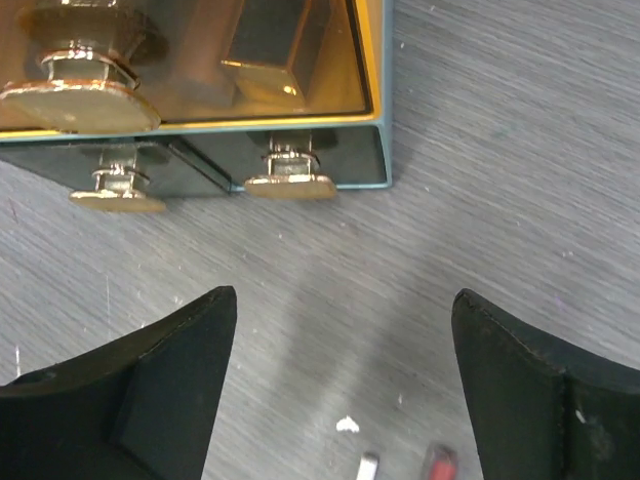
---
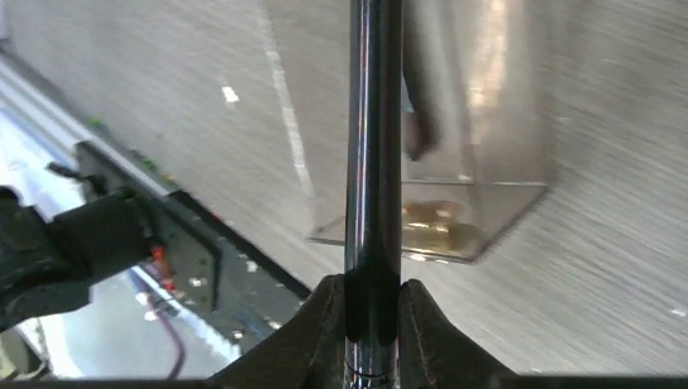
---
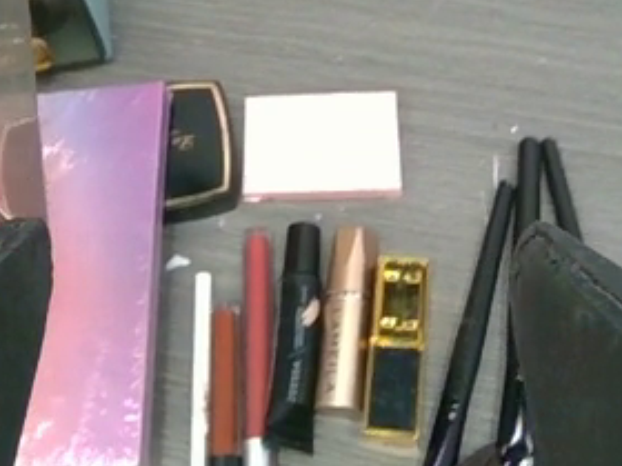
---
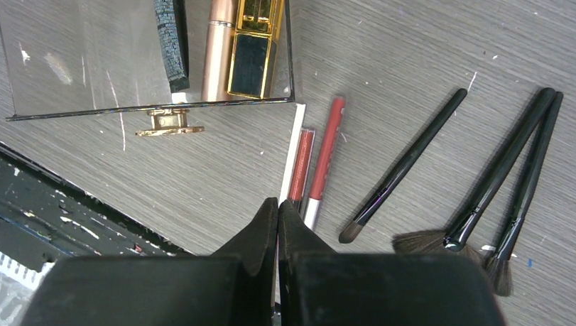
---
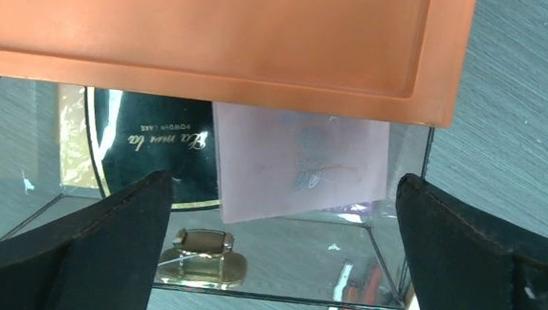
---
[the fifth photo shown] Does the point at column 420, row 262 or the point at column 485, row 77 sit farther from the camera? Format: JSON {"estimate": "point at column 485, row 77"}
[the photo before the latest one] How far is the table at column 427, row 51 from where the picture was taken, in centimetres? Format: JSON {"estimate_cm": 25.9}
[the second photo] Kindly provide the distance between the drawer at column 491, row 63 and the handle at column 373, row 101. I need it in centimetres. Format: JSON {"estimate_cm": 11.2}
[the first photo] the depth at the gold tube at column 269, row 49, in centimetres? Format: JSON {"estimate_cm": 12.5}
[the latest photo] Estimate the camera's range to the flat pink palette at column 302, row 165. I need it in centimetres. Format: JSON {"estimate_cm": 16.3}
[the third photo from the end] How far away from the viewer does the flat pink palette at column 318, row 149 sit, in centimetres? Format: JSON {"estimate_cm": 44.8}
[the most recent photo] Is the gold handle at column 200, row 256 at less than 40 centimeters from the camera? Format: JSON {"estimate": true}
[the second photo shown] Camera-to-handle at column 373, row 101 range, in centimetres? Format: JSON {"estimate_cm": 12.7}
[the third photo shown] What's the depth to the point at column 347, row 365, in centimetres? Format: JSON {"estimate_cm": 40.2}
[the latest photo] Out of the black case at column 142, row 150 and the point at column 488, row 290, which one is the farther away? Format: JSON {"estimate": "black case at column 142, row 150"}
